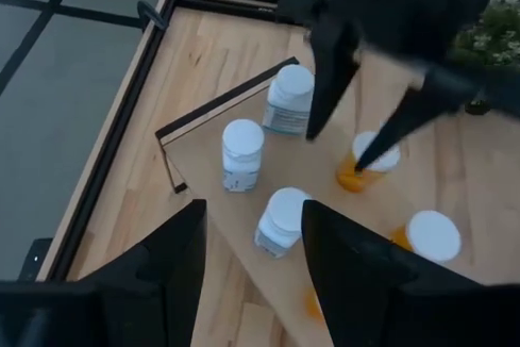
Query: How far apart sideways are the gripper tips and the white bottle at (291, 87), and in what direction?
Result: 2.1 inches right, roughly.
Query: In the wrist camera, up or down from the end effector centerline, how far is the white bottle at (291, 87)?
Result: Estimate: 0.1 inches up.
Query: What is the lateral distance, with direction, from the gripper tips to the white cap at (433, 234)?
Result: It's 6.7 inches right.
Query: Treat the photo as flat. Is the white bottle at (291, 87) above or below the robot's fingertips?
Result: The white bottle at (291, 87) appears above the robot's fingertips in the photo.
